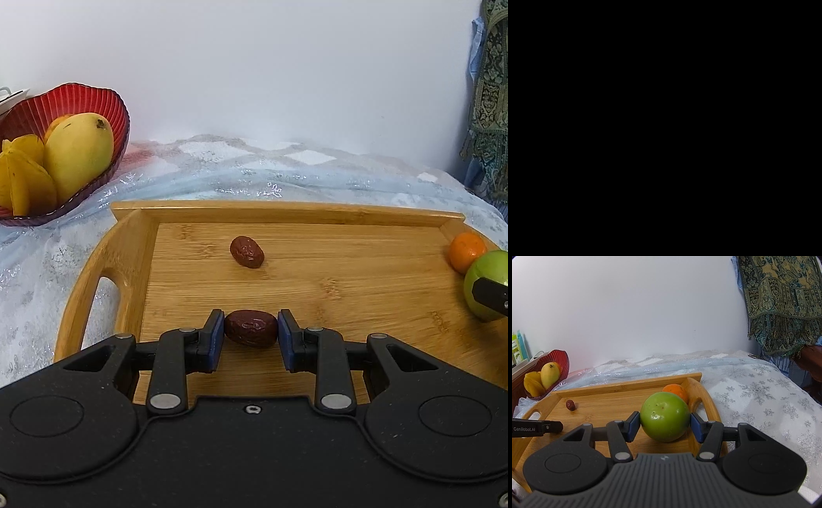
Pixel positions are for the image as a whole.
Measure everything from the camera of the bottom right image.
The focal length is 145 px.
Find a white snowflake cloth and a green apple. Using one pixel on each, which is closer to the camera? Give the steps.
White snowflake cloth: pixel (764, 395), depth ≈ 22.3 cm
Green apple: pixel (665, 419), depth ≈ 12.1 cm
Comparison: 12.1 < 22.3
Closer: green apple
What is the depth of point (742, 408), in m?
0.206
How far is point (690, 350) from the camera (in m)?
0.577
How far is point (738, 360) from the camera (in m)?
0.365
